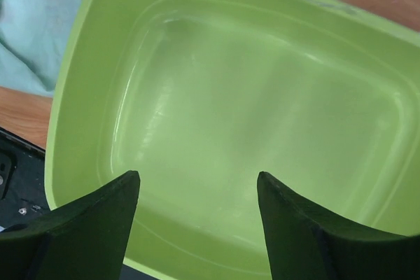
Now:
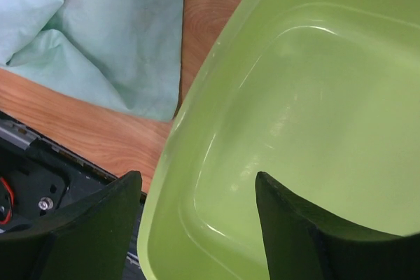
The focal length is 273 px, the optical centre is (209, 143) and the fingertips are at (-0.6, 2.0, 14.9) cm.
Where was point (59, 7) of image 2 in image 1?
out of view
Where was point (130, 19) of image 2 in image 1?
[46, 25]
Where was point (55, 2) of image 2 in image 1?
out of view
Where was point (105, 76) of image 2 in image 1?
[32, 70]
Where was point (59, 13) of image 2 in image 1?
out of view
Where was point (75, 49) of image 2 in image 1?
[8, 51]
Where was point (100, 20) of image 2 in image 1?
[26, 29]
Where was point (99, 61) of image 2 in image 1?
[29, 60]
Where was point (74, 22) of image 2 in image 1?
[7, 32]
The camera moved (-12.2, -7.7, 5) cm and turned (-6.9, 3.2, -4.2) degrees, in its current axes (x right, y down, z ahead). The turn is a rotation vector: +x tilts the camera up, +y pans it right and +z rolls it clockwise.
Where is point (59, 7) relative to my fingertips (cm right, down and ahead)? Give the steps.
In image 1: out of view, so can't triangulate
Depth by eye ≈ 21.6 cm
Right of the camera ≈ -12.1 cm
Down from the camera ≈ -11.0 cm
From the fingertips = (right, down, depth) - fingertips = (-12.1, -11.0, 21.6) - (-0.6, 2.0, 14.9) = (-11.5, -13.0, 6.7) cm
Would closing now pinch that exact spot? no
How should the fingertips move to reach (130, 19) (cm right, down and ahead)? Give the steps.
In image 1: (46, 25)
Lens distortion: small
Corrected for the turn = (46, 25) rotated by (6.9, -3.2, 4.2) degrees = (24, -36)
Parallax in x = 24 - 130 = -106 px
Pixels from centre = 24 - 209 = -185 px
Depth = (focal length · move right - pixels from centre · move ahead) / parallax = (273 · (-12.2) - (-185) · 5) / (-106) = (-3330.6 - (-925)) / (-106) = -2405.6 / (-106) = 22.7 cm
Right of the camera = (x - centre x) · depth / focal length = (130 - 209) · 22.7 / 273 = -6.6 cm
Down from the camera = (y - centre y) · depth / focal length = (19 - 143) · 22.7 / 273 = -10.3 cm
From the fingertips = (right, down, depth) - fingertips = (-6.6, -10.3, 22.7) - (-0.6, 2.0, 14.9) = (-6.0, -12.3, 7.8) cm
Would closing now pinch that exact spot? no
